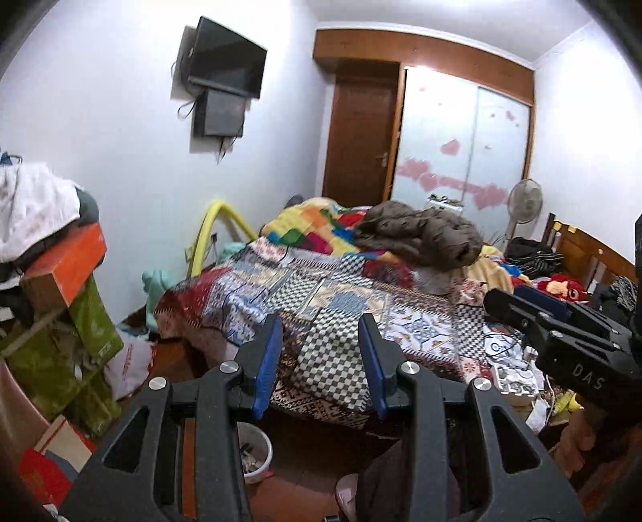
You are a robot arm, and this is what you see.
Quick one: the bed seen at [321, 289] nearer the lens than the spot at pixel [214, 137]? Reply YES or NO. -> YES
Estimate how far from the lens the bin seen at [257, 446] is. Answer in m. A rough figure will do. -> Depth: 0.6 metres.
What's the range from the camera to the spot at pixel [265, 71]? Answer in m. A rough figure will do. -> Around 1.5 metres.
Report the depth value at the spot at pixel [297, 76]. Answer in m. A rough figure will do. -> Close to 2.0 metres.
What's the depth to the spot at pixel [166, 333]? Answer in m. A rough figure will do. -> That's 0.7 metres.
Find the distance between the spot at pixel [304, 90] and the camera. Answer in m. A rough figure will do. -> I'd say 2.2 metres.
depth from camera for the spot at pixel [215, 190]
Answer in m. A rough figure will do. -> Approximately 1.5 metres.
